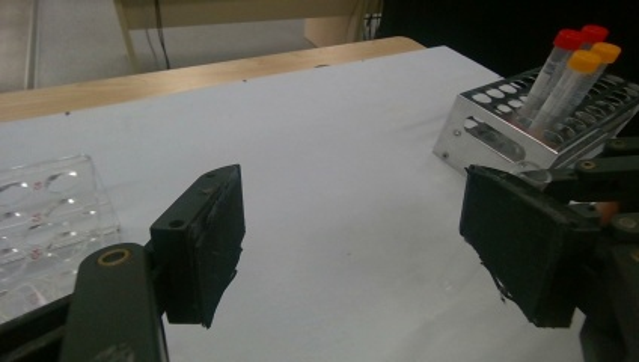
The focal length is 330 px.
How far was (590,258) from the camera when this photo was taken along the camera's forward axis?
0.223 feet

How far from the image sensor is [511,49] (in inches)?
39.61

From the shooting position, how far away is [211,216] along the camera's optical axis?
7.8cm

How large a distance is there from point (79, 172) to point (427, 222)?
0.263 meters

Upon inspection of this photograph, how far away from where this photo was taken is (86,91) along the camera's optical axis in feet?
1.343

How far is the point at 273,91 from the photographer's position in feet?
1.383

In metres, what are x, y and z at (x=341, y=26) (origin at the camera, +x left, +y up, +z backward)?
(-0.124, 0.867, -1.827)

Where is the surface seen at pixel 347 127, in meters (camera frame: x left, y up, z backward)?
(-0.033, 0.063, -0.383)

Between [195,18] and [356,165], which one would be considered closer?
[356,165]

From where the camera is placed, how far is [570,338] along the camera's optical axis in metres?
0.228

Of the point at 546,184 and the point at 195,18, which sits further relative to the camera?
the point at 195,18

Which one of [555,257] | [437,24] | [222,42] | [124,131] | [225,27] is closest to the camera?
[555,257]

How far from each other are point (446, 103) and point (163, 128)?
1.186ft

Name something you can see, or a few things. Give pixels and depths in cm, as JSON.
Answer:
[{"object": "metal rack", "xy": [483, 128], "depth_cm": 31.6}]

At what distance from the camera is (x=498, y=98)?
318mm

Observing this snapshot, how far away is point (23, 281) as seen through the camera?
5.79 inches

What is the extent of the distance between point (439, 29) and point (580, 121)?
3.613ft

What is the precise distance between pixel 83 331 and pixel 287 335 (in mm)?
178
